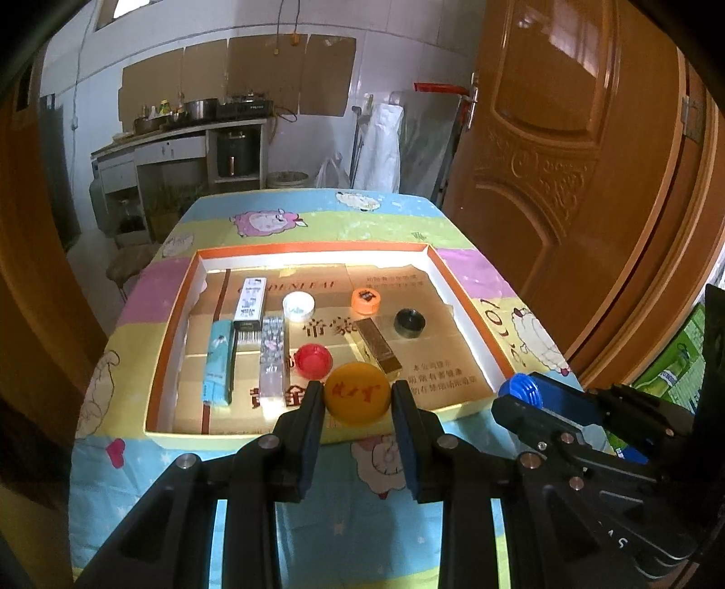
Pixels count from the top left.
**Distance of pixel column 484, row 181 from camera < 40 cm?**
No.

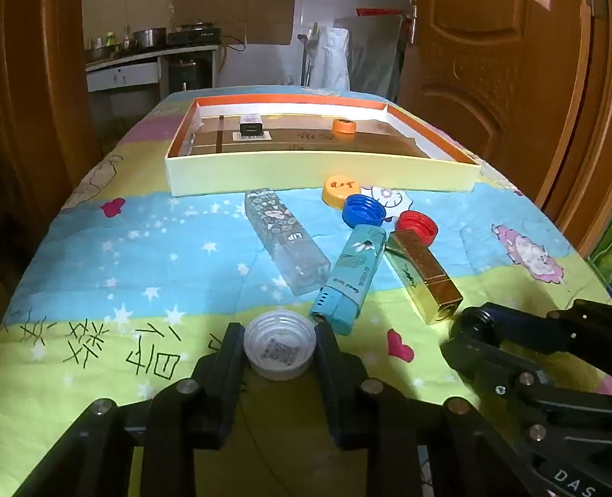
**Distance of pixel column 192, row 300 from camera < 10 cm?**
No.

